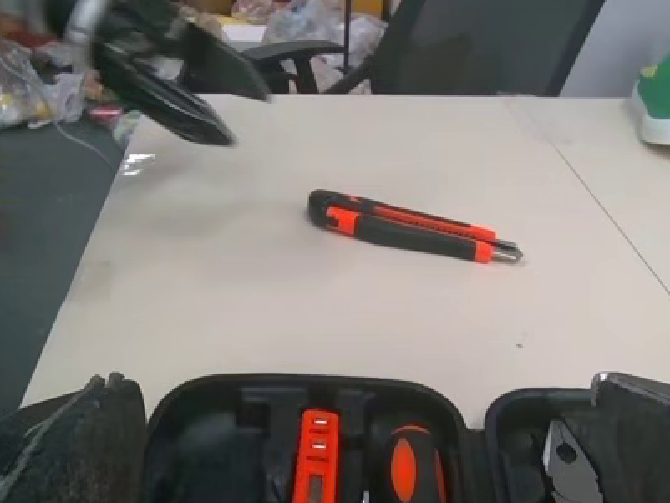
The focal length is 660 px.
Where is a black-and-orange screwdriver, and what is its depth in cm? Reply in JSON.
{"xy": [415, 485], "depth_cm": 26.8}
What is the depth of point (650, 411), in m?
0.084
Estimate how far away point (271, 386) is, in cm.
31.4
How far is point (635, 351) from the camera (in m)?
0.378
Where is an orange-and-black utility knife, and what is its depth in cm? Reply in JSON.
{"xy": [360, 218], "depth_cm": 45.9}
